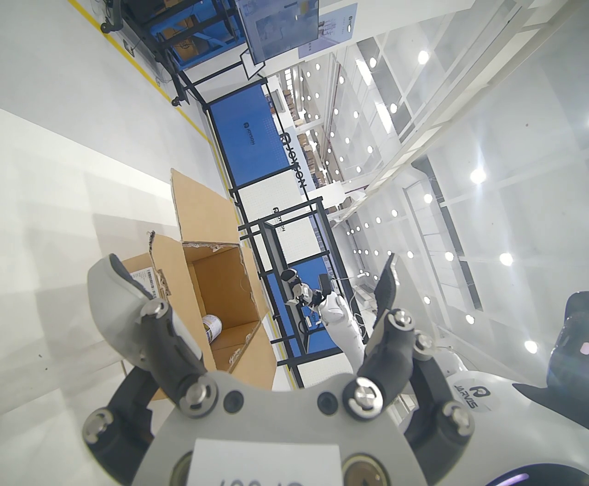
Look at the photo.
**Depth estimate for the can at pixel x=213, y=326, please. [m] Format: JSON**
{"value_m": 0.539}

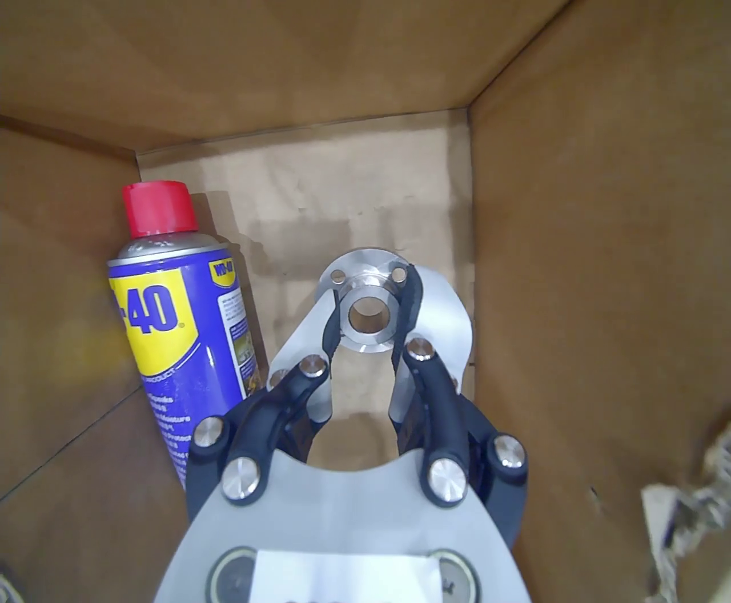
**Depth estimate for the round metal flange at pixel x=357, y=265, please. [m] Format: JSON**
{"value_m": 0.128}

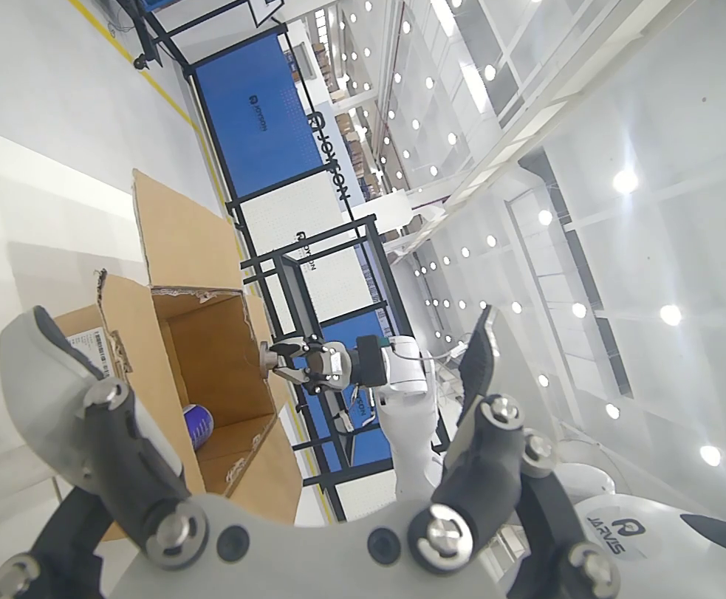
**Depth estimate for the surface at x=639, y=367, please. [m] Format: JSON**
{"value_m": 4.685}

